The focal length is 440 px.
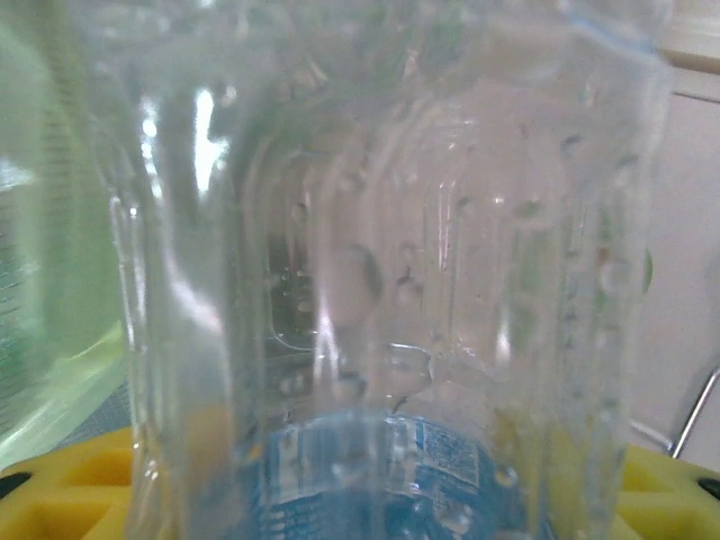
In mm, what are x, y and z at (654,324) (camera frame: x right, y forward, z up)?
(178, 263, -33)

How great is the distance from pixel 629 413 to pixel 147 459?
262 millimetres

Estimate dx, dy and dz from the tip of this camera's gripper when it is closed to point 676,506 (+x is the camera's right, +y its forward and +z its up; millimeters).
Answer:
(40, -37, 3)

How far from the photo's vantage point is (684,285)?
26.6 centimetres

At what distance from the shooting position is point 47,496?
0.06m

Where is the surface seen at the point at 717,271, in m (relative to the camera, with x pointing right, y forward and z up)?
(0.216, 0.263, -0.001)

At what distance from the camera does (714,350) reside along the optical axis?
9.82 inches

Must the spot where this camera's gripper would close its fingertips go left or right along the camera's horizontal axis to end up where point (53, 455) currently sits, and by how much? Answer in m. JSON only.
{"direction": "left", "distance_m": 0.049}

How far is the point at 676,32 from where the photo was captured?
312 millimetres

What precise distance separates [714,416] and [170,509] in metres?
0.29

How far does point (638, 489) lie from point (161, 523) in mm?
64

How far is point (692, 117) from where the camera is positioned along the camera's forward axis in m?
0.30

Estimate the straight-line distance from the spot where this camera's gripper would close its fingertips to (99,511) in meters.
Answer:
0.05

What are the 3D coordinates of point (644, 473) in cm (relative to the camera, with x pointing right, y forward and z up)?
(4.2, 6.5, -3.0)

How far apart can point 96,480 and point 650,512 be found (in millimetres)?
77

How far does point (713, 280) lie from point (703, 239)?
2.7 centimetres

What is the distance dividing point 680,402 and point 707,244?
0.10m

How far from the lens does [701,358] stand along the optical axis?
250 millimetres

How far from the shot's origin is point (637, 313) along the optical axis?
10.53 inches

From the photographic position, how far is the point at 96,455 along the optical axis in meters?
0.07

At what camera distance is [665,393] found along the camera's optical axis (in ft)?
0.82
